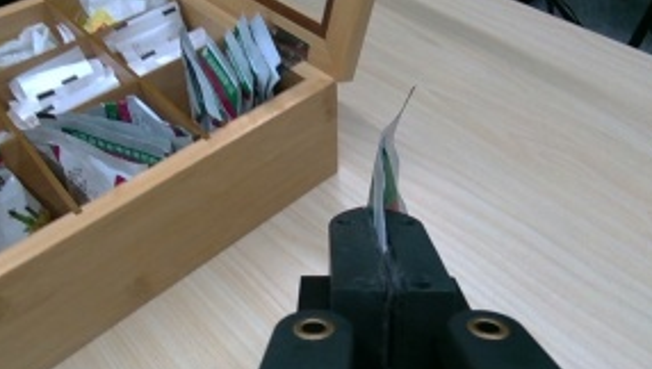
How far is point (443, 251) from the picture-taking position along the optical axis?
0.29 m

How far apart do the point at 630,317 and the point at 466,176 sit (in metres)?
0.13

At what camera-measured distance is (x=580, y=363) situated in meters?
0.24

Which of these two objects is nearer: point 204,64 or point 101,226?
point 101,226

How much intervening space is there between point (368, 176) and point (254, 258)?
0.10 metres

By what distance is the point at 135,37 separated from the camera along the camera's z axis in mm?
339

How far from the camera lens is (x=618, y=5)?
5.966 ft

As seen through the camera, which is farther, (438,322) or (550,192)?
(550,192)

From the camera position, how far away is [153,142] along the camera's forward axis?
24.8cm

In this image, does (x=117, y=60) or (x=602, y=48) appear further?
(x=602, y=48)

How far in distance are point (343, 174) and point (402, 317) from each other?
0.847ft

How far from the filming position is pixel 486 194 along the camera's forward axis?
32.0 centimetres

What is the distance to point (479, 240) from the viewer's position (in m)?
0.30

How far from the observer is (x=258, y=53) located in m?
0.27

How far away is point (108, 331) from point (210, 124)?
12.3 cm

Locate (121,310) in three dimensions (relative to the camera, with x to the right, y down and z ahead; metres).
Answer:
(-0.108, 0.067, 0.258)

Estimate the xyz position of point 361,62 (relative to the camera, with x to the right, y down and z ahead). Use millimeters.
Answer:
(30, -102, 424)
